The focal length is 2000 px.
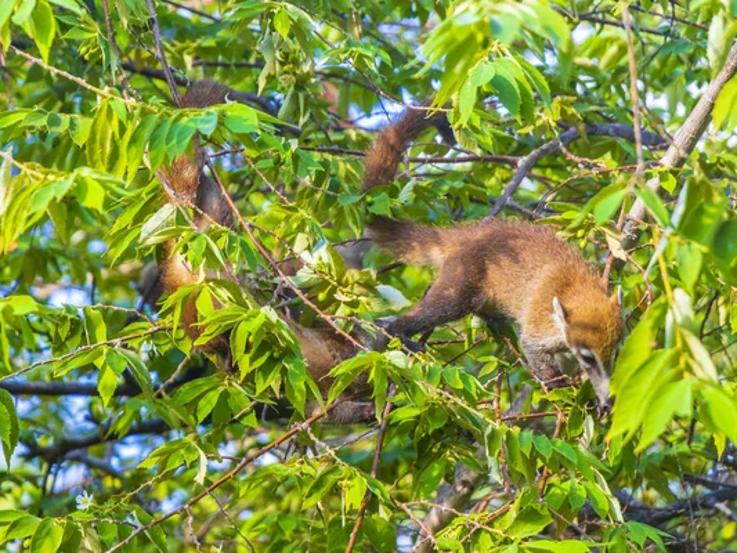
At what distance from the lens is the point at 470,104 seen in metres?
5.44

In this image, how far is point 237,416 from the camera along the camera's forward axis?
7.35 m

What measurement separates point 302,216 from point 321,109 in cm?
314

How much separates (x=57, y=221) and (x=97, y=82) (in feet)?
20.8

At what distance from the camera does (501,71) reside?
5569mm

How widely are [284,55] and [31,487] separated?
5.98 m

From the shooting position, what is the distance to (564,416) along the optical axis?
7583 mm

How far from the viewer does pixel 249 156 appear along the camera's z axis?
8.35m

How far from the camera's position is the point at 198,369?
13.7m

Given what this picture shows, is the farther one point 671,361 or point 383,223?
point 383,223

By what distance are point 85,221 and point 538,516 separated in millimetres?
5682

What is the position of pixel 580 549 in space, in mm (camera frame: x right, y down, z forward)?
(633, 817, 5989)

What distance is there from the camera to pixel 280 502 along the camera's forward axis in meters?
12.9

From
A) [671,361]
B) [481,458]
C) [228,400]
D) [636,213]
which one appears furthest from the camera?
[481,458]

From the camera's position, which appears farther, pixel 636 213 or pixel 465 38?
pixel 636 213

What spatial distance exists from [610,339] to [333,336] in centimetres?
248

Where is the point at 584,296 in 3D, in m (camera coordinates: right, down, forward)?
(1.16, 0.11, 10.74)

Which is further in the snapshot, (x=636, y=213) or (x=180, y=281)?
(x=180, y=281)

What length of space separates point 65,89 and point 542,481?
17.4 ft

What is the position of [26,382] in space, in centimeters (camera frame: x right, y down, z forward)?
(-220, 68, 1294)

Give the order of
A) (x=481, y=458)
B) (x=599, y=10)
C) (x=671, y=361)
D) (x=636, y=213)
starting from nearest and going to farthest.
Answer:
(x=671, y=361), (x=636, y=213), (x=481, y=458), (x=599, y=10)

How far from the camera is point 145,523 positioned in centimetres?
709

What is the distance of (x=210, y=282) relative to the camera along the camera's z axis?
6.68 m
